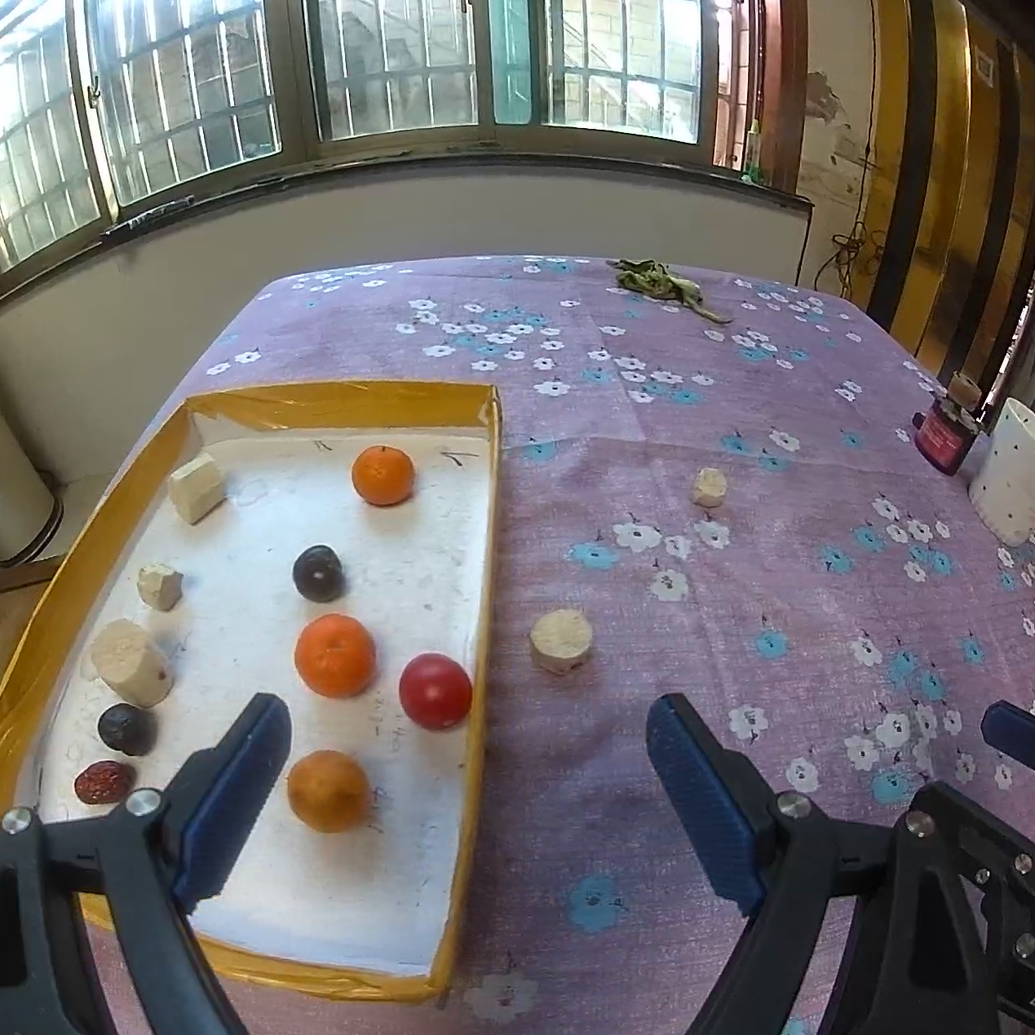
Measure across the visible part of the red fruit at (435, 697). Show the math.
Physical size ≈ 3.2 cm
Endpoints: (435, 652), (435, 731)
Apparent size = 731 - 652 = 79 px
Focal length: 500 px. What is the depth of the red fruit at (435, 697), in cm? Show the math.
Depth = focal length · physical size / apparent size = 500 · 3.2 / 79 = 20.3 cm
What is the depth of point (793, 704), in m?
0.197
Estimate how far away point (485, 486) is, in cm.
29.6
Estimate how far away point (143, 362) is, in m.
1.242
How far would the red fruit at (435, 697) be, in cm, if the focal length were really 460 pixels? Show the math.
Depth = focal length · physical size / apparent size = 460 · 3.2 / 79 = 18.6 cm
